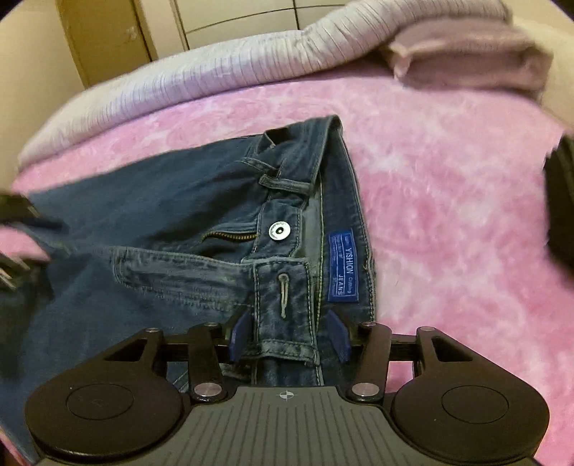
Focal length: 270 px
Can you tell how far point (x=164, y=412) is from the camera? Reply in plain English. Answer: Roughly 1.8 inches from the viewpoint.
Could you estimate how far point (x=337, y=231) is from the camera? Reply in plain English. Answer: That's 8.1 inches.
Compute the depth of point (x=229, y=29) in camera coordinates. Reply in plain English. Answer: I'd estimate 52.0 inches.
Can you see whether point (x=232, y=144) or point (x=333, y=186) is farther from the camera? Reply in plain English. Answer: Point (x=232, y=144) is the farther one.
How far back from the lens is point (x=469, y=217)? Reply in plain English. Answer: Roughly 8.2 inches from the viewpoint.
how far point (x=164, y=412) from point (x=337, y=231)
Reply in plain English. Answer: Looks like 7.1 inches.
